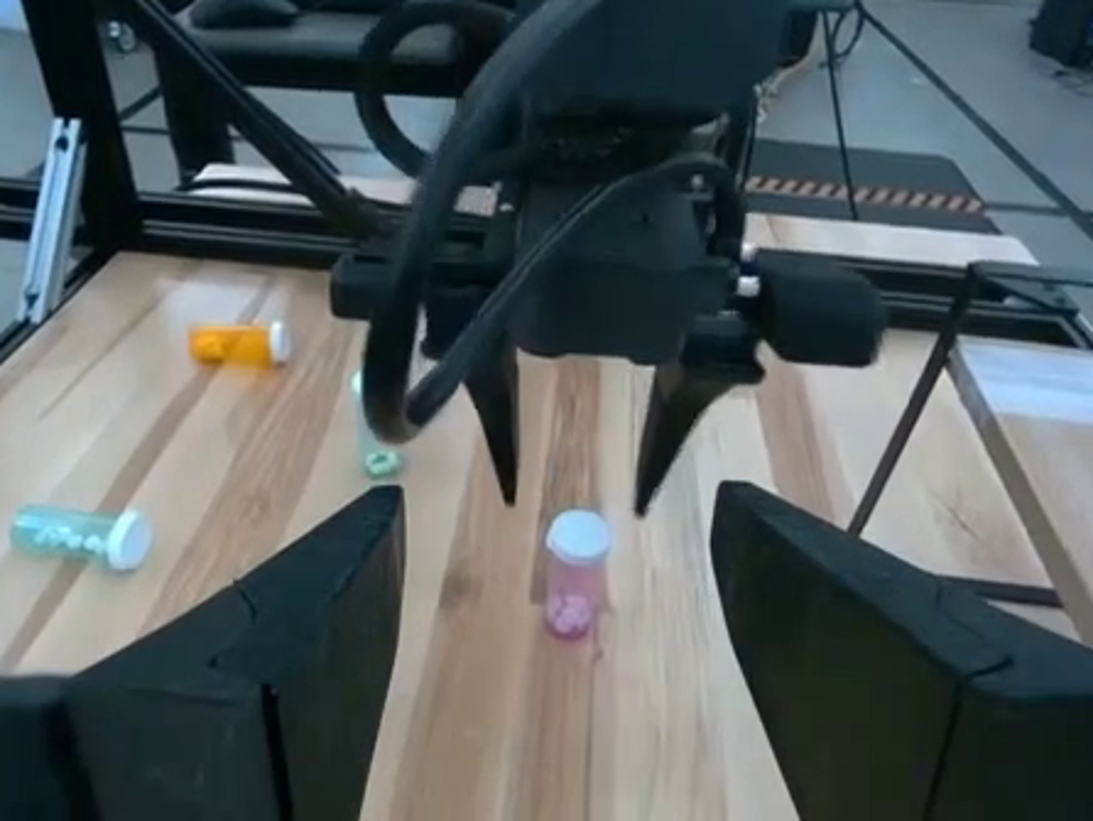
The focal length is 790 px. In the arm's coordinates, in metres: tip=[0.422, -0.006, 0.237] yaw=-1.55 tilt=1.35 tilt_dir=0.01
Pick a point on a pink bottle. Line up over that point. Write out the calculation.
Pink bottle: at (569, 569)
Spot straight below the gripper: below the image
Error right in the image ≈ 0.032 m
Error up in the image ≈ 0.159 m
Image right, in the arm's axes = (cos(yaw), sin(yaw)) = (cos(-1.55), sin(-1.55)) = (0.021, -1.000)
Image up, in the arm's axes = (-sin(yaw), cos(yaw)) = (1.000, 0.021)
Move = error right × image right + error up × image up = 0.032 × (0.021, -1.000) + 0.159 × (1.000, 0.021) = (0.160, -0.029) m
New position = tip + move = (0.422, -0.006) + (0.160, -0.029) = (0.582, -0.035) m
Length of the move = √(0.160² + (-0.029)²) = 0.163 m
Lined up to begin with (within 0.02 m)? 0.163 ≥ 0.02, so no
